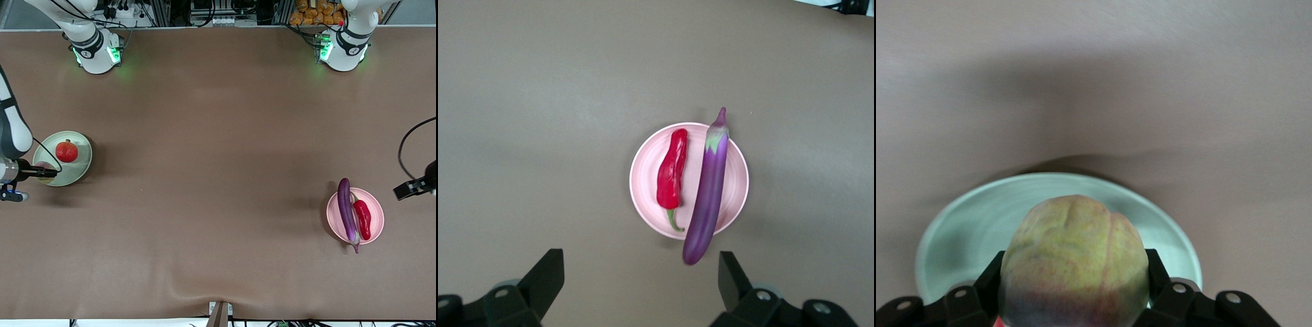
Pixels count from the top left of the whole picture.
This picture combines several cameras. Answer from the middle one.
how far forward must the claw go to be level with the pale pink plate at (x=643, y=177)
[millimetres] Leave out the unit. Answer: 298
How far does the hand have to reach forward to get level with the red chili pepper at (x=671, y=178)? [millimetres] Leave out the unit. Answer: 268
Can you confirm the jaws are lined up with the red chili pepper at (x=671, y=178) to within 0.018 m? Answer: No.
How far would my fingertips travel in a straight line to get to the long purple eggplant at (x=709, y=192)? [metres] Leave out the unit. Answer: 0.260
